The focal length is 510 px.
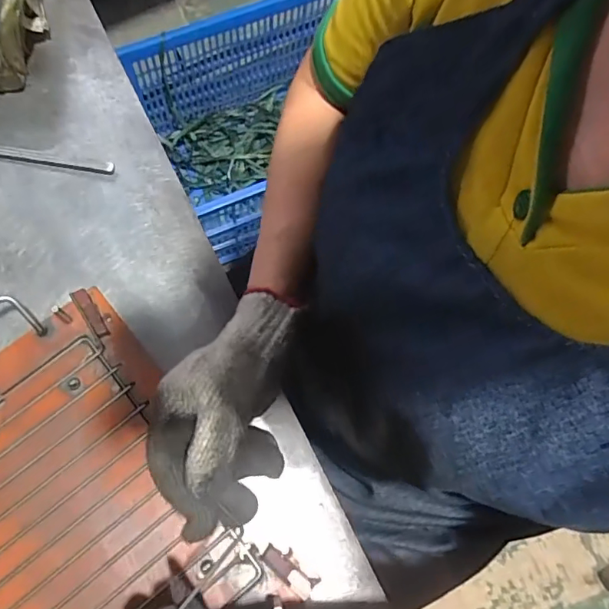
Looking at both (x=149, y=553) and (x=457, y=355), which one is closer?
(x=457, y=355)

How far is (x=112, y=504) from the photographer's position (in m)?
0.391

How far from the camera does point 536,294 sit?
23.4cm

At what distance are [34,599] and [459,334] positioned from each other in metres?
0.364

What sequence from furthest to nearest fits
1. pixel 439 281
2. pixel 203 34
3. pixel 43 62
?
pixel 203 34 → pixel 43 62 → pixel 439 281

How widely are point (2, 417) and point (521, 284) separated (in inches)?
15.53

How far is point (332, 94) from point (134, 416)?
0.977 feet

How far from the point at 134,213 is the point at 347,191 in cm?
24.7

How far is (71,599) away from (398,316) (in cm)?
32.5

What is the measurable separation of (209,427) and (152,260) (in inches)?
8.52

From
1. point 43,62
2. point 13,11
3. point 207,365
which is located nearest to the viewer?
point 207,365

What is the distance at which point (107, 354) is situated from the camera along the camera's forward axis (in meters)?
0.424

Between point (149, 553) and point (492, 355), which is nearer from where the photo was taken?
point (492, 355)

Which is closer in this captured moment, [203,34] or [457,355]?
[457,355]

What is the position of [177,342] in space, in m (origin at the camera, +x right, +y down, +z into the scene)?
(-0.115, 0.034, 0.444)

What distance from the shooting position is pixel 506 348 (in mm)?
253

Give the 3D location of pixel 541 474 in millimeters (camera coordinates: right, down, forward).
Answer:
(112, 82, 259)

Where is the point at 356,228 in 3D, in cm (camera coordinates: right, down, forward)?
(3.0, -4.6, 31.6)

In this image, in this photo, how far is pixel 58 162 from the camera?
0.473 meters

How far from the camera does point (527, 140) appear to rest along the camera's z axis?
223mm

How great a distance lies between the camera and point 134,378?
1.384 ft

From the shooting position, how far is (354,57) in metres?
0.345

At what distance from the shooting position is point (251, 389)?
1.042 ft
